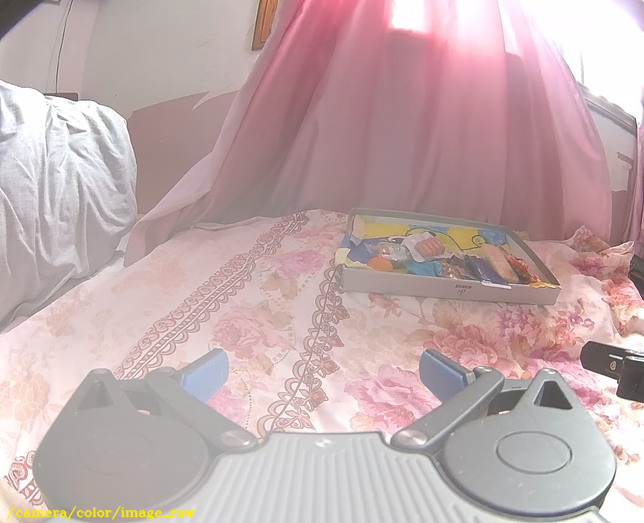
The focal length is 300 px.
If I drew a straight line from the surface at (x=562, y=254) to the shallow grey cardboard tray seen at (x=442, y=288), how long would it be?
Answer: approximately 38.2cm
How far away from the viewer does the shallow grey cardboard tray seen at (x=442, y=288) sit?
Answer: approximately 39.1cm
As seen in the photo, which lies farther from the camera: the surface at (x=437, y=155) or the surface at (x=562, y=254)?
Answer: the surface at (x=437, y=155)
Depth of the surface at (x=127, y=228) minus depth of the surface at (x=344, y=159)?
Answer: approximately -19.7cm
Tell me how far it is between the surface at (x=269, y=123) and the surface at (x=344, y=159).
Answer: approximately 20.3cm
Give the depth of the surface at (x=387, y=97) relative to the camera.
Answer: approximately 65.8cm
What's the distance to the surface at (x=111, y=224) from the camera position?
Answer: approximately 45.5cm
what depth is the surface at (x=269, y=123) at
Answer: approximately 61.5cm
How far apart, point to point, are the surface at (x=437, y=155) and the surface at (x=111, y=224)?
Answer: approximately 76.3cm
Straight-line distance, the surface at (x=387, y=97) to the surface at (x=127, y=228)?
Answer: approximately 68.7cm
